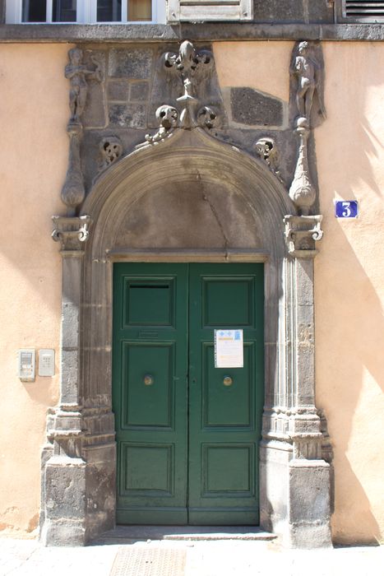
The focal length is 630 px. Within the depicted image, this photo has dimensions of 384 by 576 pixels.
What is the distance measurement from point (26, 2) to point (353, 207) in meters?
3.55

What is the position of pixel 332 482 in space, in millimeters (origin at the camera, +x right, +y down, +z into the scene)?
(1172, 1621, 5227)

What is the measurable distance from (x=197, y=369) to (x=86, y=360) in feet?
3.22

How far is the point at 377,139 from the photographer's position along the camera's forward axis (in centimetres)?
546

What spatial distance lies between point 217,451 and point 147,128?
291 cm

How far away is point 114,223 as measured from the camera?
18.3 feet

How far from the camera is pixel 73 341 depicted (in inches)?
210

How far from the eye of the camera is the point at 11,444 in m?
5.36

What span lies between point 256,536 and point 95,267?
104 inches

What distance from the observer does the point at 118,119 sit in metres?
5.49

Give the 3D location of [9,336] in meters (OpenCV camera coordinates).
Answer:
(-1.58, 0.42, 5.43)

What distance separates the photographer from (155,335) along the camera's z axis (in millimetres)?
5598

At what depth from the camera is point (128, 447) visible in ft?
18.3

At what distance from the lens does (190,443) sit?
5559mm

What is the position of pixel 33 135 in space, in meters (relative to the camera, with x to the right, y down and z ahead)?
(-1.39, -1.33, 5.48)

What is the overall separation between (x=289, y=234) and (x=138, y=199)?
1401 mm

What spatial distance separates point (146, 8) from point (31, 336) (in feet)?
10.5

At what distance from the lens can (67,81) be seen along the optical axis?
18.0 ft
